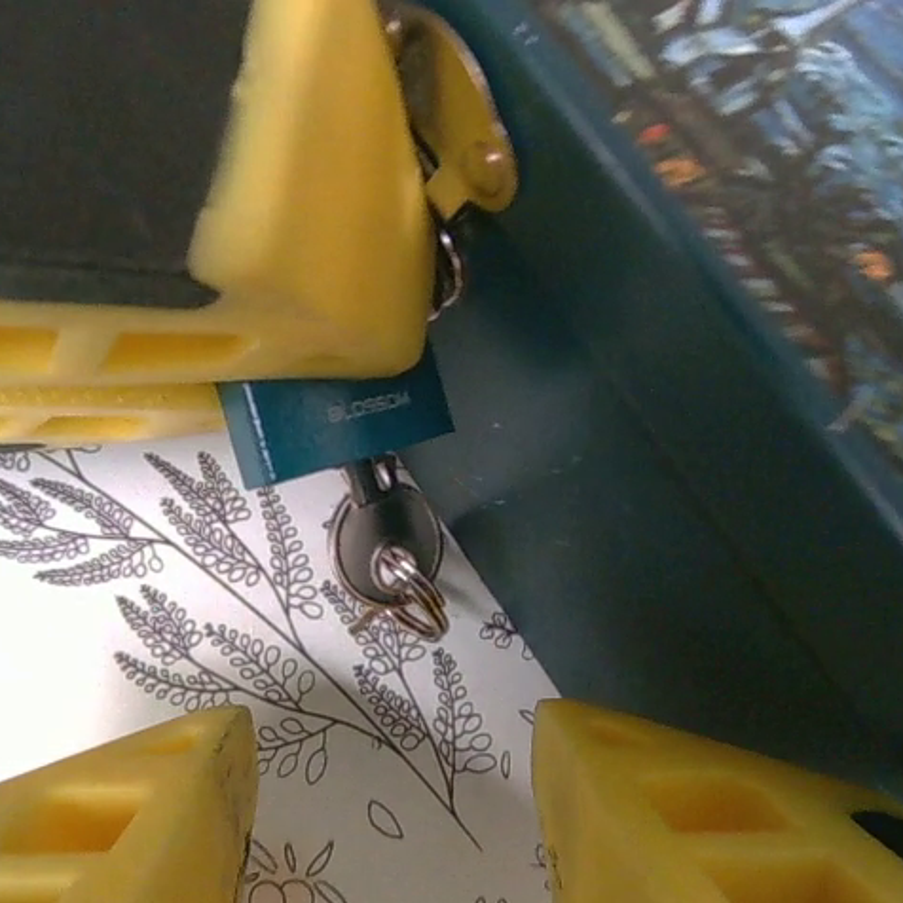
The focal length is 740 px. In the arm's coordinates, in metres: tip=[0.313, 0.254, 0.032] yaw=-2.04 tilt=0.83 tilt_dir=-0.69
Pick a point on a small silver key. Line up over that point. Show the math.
Small silver key: pixel (387, 539)
Where the gripper would land: (369, 737)
Error right in the picture ~ -0.005 m (as if seen from straight overhead; perspective puts the point's pixel right of the landing spot)
Error up in the picture ~ 0.020 m
Picture right, in the arm's axes = (cos(yaw), sin(yaw)) = (cos(-2.04), sin(-2.04)) = (-0.452, -0.892)
Picture up, in the arm's axes = (-sin(yaw), cos(yaw)) = (0.892, -0.452)
Move = error right * picture right + error up * picture up = -0.005 * (-0.452, -0.892) + 0.020 * (0.892, -0.452) = (0.020, -0.005) m
Target = tip + move = (0.313, 0.254) + (0.020, -0.005) = (0.333, 0.249) m
Distance to move = sqrt(0.020**2 + (-0.005)**2) = 0.021 m
Lined up already (within 0.02 m)? 0.021 >= 0.02, so no
